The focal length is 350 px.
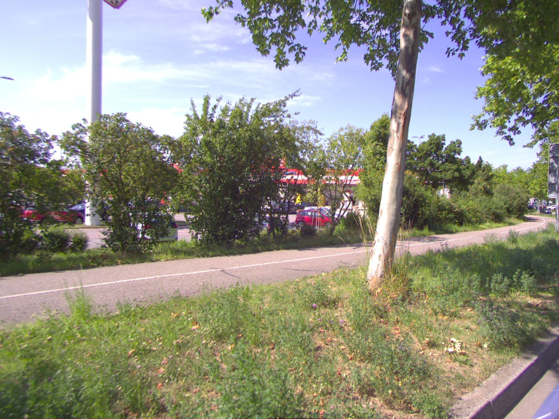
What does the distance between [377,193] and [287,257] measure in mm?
11177

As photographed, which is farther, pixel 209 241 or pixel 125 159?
pixel 209 241

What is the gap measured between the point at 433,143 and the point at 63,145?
33459 mm

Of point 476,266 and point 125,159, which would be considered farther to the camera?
point 125,159

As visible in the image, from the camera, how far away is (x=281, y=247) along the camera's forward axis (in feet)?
37.5

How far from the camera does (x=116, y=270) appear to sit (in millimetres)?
7511

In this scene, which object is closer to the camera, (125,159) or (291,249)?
(125,159)

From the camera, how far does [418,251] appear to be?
10806mm

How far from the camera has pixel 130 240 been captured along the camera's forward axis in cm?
975

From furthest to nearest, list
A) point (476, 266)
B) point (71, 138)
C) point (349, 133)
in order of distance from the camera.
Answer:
point (349, 133), point (71, 138), point (476, 266)

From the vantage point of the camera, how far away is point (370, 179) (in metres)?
20.4

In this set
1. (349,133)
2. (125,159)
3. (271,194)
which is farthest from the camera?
(349,133)

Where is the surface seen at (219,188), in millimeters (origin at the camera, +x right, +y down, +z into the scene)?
(-1973, -676, 11491)

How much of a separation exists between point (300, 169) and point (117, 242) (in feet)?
22.4

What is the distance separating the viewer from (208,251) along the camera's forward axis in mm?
9928

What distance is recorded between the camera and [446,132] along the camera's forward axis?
117 ft

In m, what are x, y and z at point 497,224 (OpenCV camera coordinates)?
(17.24, 1.15, 26.63)

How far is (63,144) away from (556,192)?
80.7ft

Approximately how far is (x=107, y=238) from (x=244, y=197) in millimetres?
4513

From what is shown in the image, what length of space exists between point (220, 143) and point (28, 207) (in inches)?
196

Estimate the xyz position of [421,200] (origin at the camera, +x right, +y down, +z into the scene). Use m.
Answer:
(7.90, -0.46, 18.95)

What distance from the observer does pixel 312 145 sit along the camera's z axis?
531 inches

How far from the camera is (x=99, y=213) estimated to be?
30.2 ft
